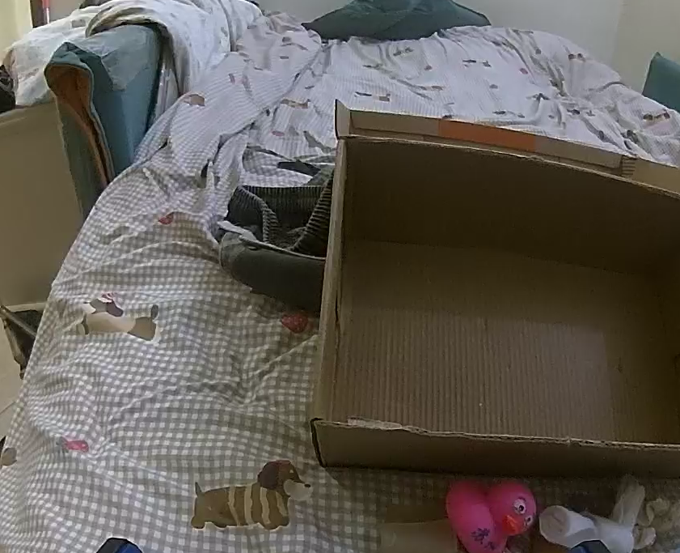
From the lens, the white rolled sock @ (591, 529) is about 21.1 cm away.
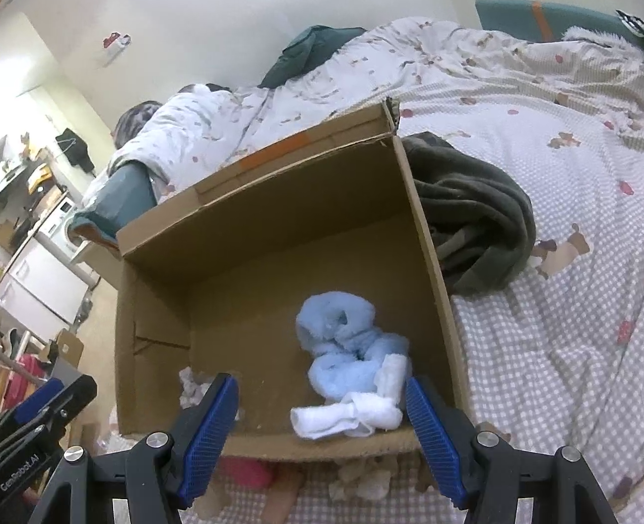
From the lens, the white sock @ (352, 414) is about 16.9 cm away.
